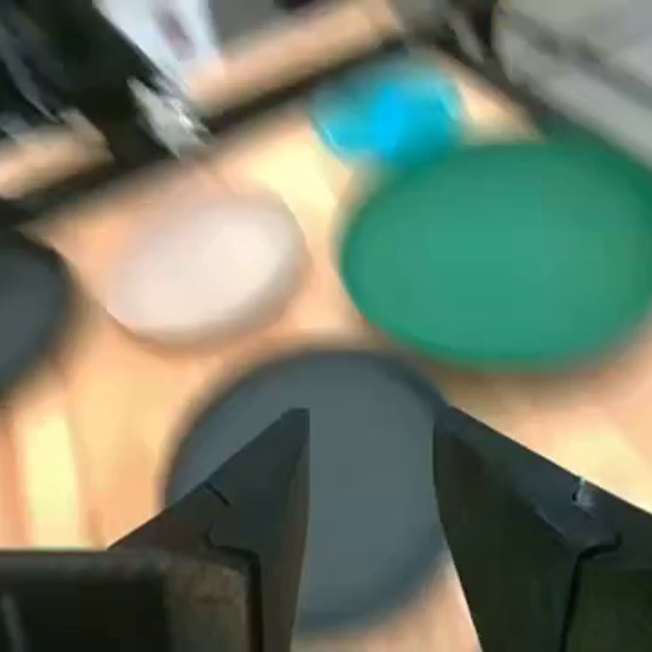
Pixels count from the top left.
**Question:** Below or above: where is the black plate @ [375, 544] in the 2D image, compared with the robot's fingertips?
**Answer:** The black plate @ [375, 544] appears below the robot's fingertips in the 2D image.

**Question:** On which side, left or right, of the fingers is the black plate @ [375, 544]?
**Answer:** I'm going with right.

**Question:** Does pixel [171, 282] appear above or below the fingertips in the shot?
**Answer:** In the shot, pixel [171, 282] is above the fingertips.

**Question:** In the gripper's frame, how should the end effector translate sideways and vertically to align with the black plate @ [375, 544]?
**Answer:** You'd move 27 mm right and 184 mm down.

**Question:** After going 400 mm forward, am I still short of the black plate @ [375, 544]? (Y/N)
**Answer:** N.

